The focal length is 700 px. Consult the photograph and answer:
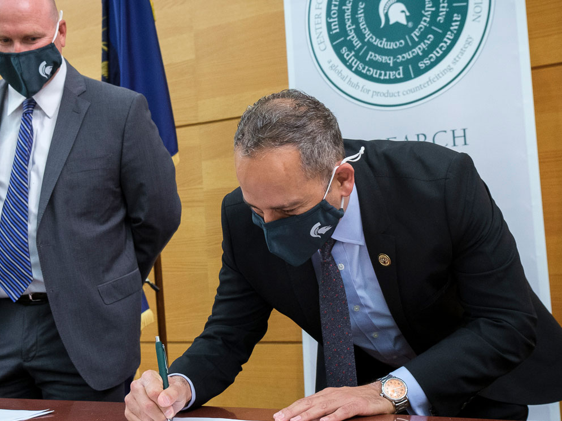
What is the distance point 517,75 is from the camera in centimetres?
208

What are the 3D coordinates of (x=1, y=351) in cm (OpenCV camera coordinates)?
(-72, 36, 177)

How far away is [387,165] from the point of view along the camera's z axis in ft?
5.15

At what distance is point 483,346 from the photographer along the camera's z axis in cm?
138

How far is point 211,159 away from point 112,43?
641 millimetres

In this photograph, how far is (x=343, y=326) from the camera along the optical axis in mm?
1526

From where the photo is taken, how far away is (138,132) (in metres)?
1.97

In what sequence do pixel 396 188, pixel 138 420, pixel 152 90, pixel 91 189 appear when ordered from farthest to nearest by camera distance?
pixel 152 90, pixel 91 189, pixel 396 188, pixel 138 420

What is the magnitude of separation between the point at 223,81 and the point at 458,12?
1.09 m

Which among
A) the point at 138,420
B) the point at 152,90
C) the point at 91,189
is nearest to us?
the point at 138,420

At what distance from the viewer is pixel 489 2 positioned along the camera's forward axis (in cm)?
213

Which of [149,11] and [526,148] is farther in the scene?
[149,11]

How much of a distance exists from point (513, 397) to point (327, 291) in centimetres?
47

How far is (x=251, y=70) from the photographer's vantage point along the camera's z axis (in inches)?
114

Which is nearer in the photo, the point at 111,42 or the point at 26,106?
the point at 26,106

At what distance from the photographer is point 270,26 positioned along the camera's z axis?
2838mm

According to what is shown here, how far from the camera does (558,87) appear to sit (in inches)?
93.0

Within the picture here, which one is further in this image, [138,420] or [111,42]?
[111,42]

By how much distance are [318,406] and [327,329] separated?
354 millimetres

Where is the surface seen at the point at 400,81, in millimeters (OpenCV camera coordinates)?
(381, -414, 2264)

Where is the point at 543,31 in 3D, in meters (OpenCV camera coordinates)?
(0.88, -0.60, 2.39)

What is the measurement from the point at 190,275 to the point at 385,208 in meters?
1.65

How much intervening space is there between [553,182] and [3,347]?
5.85 feet
